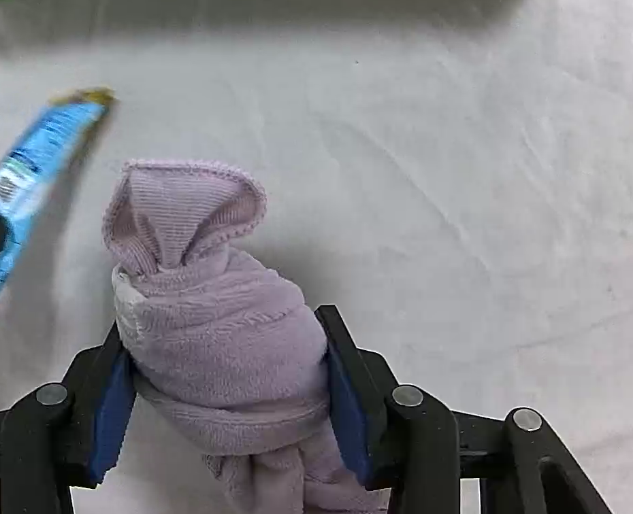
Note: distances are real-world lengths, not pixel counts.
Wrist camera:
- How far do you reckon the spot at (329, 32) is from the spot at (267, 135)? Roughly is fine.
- Roughly 5 centimetres.
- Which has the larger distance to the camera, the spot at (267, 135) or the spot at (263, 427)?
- It's the spot at (267, 135).
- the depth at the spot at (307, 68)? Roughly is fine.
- 17 centimetres.
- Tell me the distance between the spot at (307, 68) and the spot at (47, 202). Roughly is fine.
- Around 15 centimetres.
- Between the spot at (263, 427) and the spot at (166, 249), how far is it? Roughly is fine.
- 5 centimetres
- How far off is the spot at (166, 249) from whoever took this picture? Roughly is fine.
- 9 centimetres, roughly.
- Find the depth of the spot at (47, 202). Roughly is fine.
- That's 18 centimetres.
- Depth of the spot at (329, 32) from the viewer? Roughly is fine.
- Approximately 16 centimetres.
